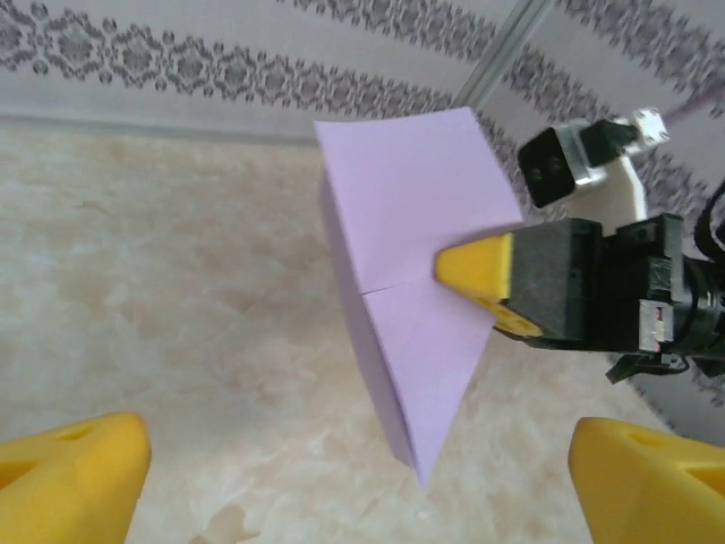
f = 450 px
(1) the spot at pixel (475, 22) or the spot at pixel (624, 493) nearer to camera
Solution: the spot at pixel (624, 493)
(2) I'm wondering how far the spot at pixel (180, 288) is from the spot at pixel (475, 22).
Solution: 25.2in
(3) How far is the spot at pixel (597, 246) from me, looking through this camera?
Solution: 8.8in
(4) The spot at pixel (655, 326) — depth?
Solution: 7.7in
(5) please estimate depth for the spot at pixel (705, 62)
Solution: 23.3in
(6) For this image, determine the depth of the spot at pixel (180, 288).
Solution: 15.8in
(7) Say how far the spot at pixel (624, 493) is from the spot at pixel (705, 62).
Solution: 29.1in
